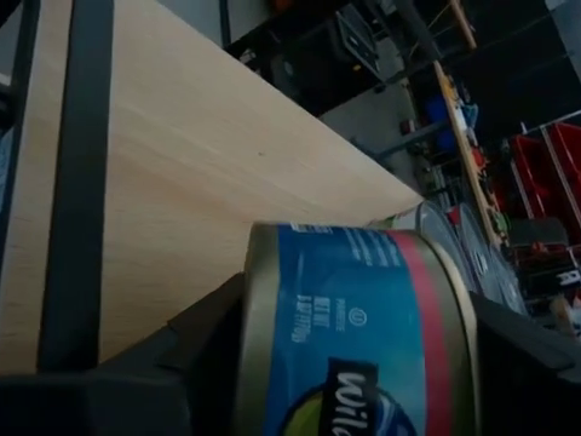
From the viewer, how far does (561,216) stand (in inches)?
122.99

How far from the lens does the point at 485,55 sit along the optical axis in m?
3.783

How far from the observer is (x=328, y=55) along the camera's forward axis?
200.9 centimetres

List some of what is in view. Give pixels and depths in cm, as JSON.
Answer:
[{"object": "label wall", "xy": [360, 316], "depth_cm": 7.1}, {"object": "plank", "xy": [179, 158], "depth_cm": 15.2}]

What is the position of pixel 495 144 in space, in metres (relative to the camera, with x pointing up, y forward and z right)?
(0.627, 3.296, 1.759)

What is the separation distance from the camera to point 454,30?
3458 mm

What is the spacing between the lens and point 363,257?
3.15 inches

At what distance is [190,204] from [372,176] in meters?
0.198

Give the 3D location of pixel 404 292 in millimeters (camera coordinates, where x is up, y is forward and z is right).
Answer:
(-14, 75, 22)

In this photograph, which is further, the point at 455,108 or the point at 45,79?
the point at 455,108

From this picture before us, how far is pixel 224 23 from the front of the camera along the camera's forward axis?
6.788 ft

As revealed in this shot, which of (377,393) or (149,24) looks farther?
(149,24)

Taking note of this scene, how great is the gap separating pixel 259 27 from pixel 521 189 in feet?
8.620

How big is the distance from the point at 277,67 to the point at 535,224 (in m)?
2.139

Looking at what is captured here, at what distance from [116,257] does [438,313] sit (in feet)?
0.301

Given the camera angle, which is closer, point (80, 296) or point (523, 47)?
point (80, 296)

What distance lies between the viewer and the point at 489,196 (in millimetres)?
2547

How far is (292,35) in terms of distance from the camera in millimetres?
1691
